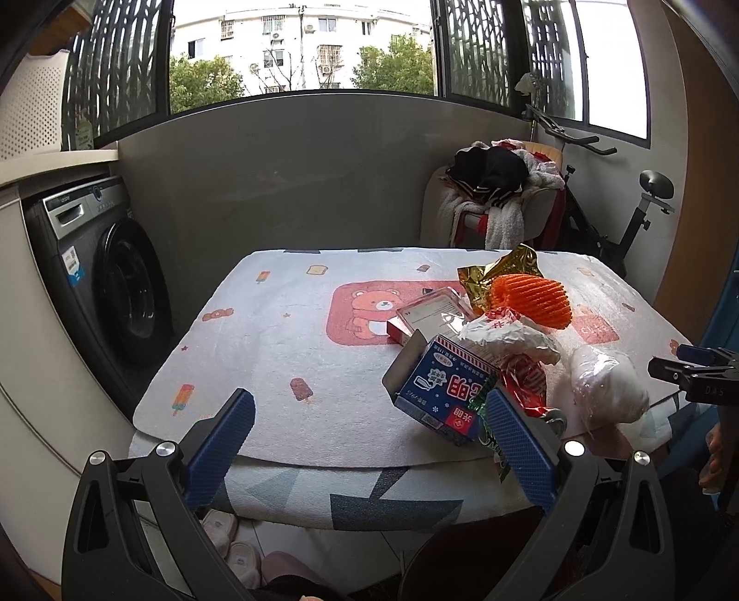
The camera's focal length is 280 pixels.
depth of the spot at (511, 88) The camera is 1.389 m from the spot at (511, 88).
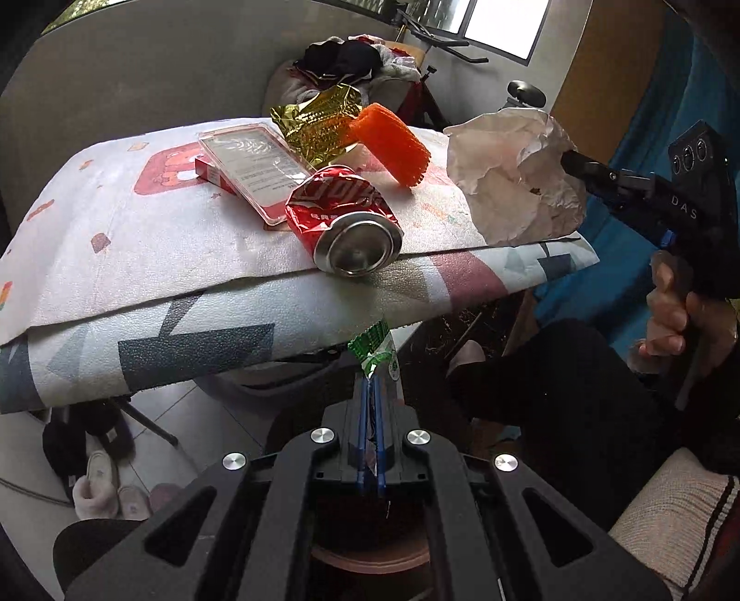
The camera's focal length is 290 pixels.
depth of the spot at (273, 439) The camera is 0.278 m from the spot at (273, 439).
